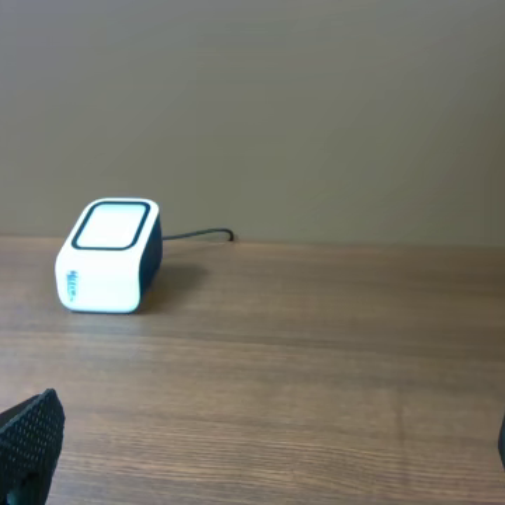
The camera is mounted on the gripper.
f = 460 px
What's the spacing between the jaw tips and the small white scanner at (110,254), in m? 0.415
